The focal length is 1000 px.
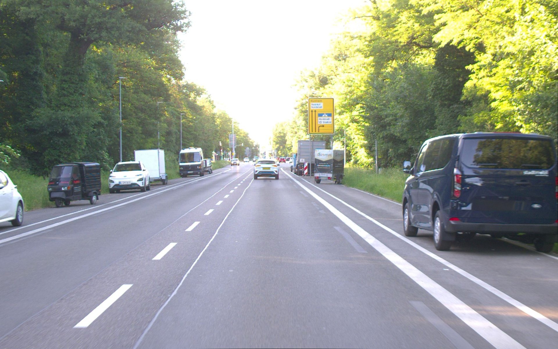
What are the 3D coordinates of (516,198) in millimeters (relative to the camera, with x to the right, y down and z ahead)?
(3801, 435, 15854)

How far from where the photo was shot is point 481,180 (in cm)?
1584

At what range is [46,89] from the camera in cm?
6618

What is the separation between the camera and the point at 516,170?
15.8 meters

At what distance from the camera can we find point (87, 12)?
2246 inches

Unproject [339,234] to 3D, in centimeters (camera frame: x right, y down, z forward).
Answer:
(125, 129, 2024)

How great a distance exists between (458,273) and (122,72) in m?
67.2

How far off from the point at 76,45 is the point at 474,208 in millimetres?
59208

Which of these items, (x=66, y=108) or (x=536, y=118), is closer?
(x=536, y=118)

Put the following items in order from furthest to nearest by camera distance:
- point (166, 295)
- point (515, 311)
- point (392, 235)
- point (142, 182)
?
point (142, 182), point (392, 235), point (166, 295), point (515, 311)

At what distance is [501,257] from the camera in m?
16.2

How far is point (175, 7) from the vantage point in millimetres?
62780

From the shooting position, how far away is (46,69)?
2605 inches

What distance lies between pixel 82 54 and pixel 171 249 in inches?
1914

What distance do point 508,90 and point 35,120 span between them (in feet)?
116

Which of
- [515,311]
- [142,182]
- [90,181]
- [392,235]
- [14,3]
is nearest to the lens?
[515,311]

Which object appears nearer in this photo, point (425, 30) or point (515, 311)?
point (515, 311)

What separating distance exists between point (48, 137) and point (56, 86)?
6698 millimetres

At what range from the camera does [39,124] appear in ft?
216

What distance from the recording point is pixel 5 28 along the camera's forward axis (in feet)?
202

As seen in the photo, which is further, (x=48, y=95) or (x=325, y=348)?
(x=48, y=95)

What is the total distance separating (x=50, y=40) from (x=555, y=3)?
43474mm

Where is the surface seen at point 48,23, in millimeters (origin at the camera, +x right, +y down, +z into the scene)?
(-13465, -8586, 58544)
